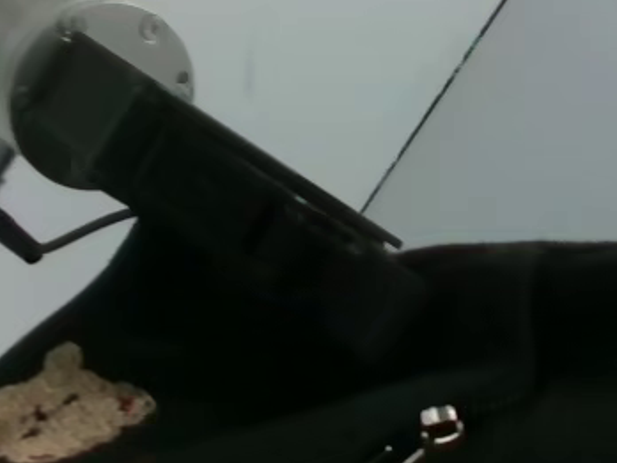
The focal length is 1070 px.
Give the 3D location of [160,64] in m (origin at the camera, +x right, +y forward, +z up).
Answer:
(-0.055, 0.403, 0.062)

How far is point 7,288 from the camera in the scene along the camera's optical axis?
0.779 meters

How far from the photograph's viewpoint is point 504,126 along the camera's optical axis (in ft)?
2.995

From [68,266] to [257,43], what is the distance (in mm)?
226

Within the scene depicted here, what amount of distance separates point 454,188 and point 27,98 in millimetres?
580

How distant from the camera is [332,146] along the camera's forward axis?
0.914m

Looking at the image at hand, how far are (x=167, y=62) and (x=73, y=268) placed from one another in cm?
42.6

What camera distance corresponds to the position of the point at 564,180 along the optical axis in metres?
0.842

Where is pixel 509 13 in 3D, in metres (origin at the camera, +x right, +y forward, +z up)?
(0.186, 0.985, 0.202)

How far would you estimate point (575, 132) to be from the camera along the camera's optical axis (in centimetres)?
86.1

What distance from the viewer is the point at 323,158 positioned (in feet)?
2.988

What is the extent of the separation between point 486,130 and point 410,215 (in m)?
0.099

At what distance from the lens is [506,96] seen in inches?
36.70

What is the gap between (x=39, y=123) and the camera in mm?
360

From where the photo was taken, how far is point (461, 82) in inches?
38.17

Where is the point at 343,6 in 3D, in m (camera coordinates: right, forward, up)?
(0.029, 0.888, 0.186)
